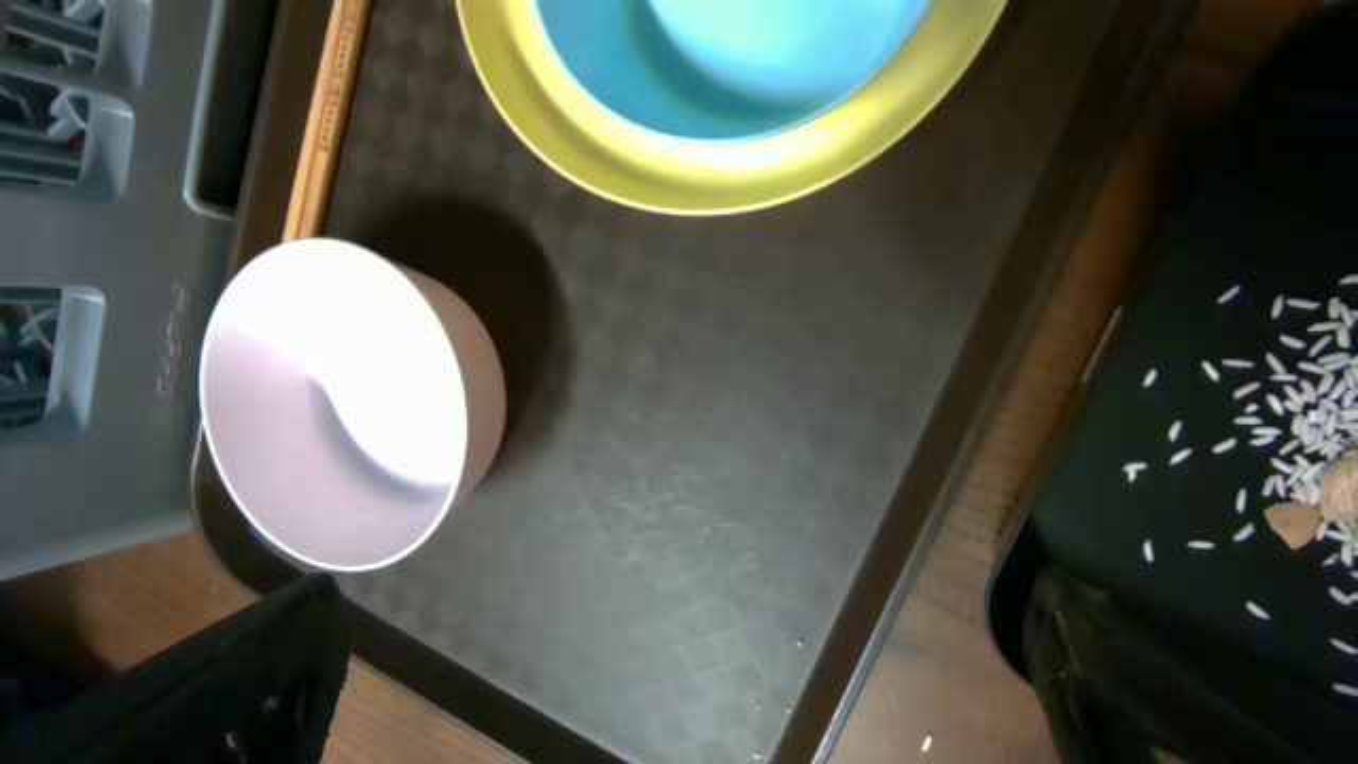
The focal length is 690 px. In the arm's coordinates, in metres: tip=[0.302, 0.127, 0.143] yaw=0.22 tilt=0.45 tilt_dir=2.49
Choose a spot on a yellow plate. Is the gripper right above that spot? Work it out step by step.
Yellow plate: at (682, 177)
Spot straight below the gripper: (804, 442)
Offset right in the image: about -0.042 m
Offset up in the image: about 0.091 m
Image right, in the arm's axes = (cos(yaw), sin(yaw)) = (cos(0.22), sin(0.22)) = (0.976, 0.218)
Image up, in the arm's axes = (-sin(yaw), cos(yaw)) = (-0.218, 0.976)
Move = offset right * image right + offset up * image up = -0.042 * (0.976, 0.218) + 0.091 * (-0.218, 0.976) = (-0.061, 0.080) m
Goal = tip + move = (0.302, 0.127) + (-0.061, 0.080) = (0.241, 0.207) m
Distance to move = sqrt((-0.061)^2 + 0.080^2) = 0.101 m
Lined up (within 0.02 m)? 0.101 >= 0.02, so no
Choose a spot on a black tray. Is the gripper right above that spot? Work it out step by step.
Black tray: at (639, 612)
Spot straight below the gripper: (804, 442)
Offset right in the image: about -0.062 m
Offset up in the image: about -0.071 m
Image right, in the arm's axes = (cos(yaw), sin(yaw)) = (cos(0.22), sin(0.22)) = (0.976, 0.218)
Image up, in the arm's axes = (-sin(yaw), cos(yaw)) = (-0.218, 0.976)
Move = offset right * image right + offset up * image up = -0.062 * (0.976, 0.218) + (-0.071) * (-0.218, 0.976) = (-0.045, -0.083) m
Goal = tip + move = (0.302, 0.127) + (-0.045, -0.083) = (0.257, 0.044) m
Distance to move = sqrt((-0.045)^2 + (-0.083)^2) = 0.094 m
Lined up (within 0.02 m)? 0.094 >= 0.02, so no
